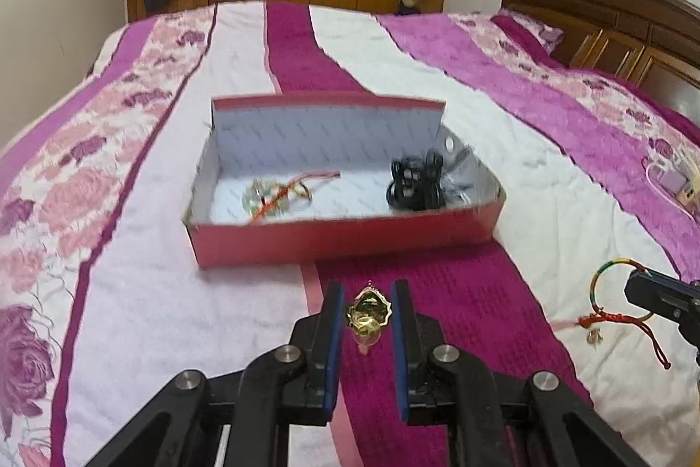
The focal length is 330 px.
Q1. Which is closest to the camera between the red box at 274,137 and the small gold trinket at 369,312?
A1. The nearer one is the small gold trinket.

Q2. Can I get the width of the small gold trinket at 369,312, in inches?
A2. My estimate is 0.6 inches.

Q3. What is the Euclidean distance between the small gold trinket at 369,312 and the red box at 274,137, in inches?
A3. Somewhere around 11.1 inches.

